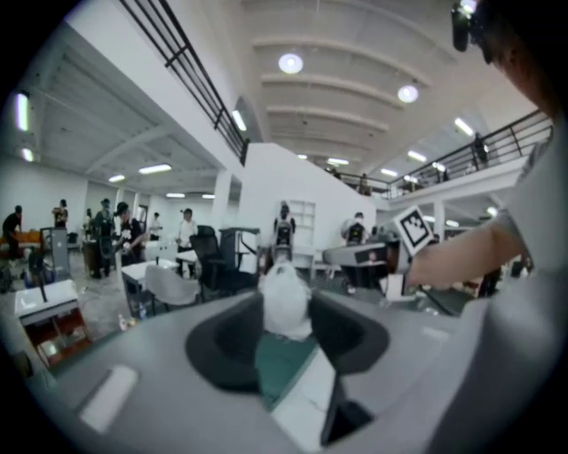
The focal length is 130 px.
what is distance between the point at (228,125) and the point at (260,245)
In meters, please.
about 3.07 m
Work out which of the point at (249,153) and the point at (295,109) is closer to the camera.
the point at (249,153)
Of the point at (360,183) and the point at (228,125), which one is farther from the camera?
the point at (360,183)
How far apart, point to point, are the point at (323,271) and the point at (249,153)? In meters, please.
about 4.01 m
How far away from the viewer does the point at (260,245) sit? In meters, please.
about 3.38 m
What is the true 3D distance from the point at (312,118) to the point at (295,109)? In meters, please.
about 0.85 m
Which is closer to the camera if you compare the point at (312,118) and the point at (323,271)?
the point at (323,271)
